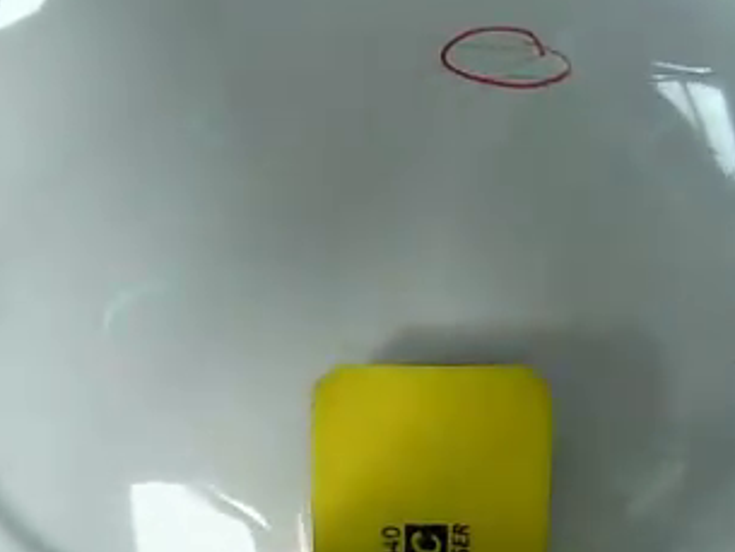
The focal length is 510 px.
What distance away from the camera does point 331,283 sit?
132mm

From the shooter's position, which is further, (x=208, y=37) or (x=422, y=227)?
(x=208, y=37)

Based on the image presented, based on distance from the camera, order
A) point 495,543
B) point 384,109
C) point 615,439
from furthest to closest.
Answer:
1. point 384,109
2. point 615,439
3. point 495,543

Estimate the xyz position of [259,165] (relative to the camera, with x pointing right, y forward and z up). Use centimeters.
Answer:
(-3.2, 14.3, 3.2)

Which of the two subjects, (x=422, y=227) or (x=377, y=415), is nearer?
(x=377, y=415)

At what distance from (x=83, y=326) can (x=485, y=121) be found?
0.13 m

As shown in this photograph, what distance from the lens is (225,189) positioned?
14.2cm

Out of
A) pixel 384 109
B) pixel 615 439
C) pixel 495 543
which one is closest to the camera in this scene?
pixel 495 543

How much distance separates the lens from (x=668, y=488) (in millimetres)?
110

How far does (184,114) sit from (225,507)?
4.63 inches

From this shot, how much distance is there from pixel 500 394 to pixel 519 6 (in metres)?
0.13

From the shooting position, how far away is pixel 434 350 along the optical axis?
125 mm

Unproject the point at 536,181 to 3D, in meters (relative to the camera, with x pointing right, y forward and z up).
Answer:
(0.046, 0.134, 0.027)

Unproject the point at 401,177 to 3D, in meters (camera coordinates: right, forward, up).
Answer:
(0.009, 0.138, 0.027)

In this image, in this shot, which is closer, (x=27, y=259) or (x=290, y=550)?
(x=290, y=550)

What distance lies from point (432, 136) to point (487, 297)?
49mm

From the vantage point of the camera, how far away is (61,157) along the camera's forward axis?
0.503ft

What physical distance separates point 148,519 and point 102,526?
0.058ft

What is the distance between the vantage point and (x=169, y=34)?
6.34 inches

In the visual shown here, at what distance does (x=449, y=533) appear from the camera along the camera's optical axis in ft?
0.27

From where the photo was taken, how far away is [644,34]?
5.72 inches

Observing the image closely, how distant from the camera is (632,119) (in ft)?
0.45

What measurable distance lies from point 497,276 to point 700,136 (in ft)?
0.28
